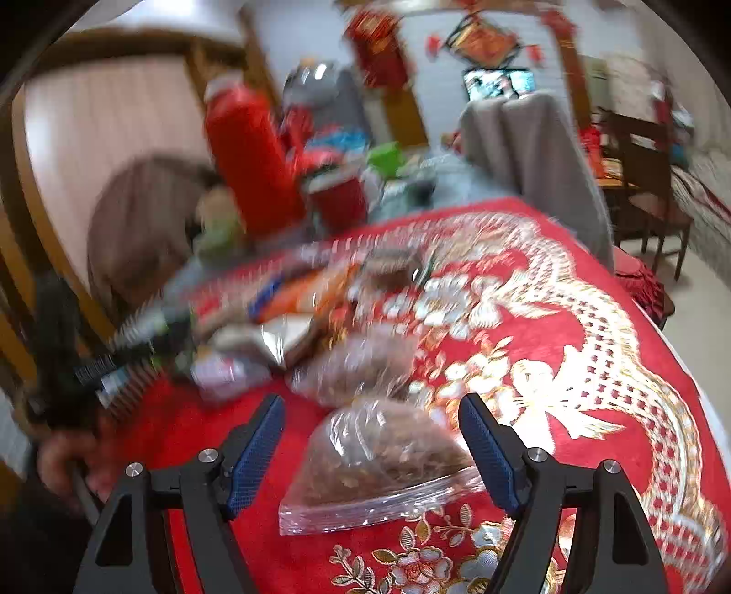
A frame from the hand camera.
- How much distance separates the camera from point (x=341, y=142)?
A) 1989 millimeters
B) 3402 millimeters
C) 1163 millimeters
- C
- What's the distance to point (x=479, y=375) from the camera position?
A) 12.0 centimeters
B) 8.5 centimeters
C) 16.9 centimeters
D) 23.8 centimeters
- C
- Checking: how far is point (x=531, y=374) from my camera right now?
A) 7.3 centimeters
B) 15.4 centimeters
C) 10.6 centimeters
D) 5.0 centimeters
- B
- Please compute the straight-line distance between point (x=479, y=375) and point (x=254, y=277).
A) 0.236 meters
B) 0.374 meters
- B
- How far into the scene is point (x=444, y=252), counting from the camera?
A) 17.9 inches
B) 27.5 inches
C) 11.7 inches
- C
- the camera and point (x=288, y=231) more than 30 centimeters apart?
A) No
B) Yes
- B
